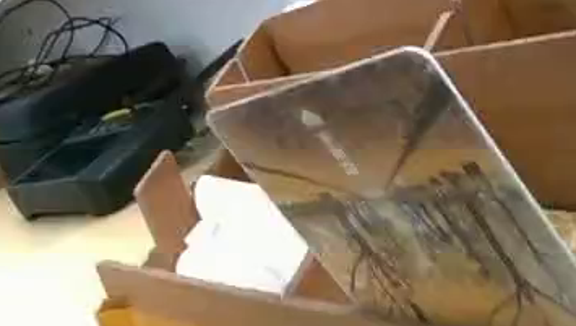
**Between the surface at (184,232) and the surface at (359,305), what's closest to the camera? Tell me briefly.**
The surface at (359,305) is closer.

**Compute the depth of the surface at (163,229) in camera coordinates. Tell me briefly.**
Roughly 9.7 in from the viewpoint.

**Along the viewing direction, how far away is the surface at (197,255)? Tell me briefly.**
I'd say 9.5 in.

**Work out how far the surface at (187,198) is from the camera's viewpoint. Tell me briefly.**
Roughly 10.0 in from the viewpoint.

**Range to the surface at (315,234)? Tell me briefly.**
Maybe 5.2 in.

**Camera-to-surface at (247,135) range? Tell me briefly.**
I'd say 4.8 in.

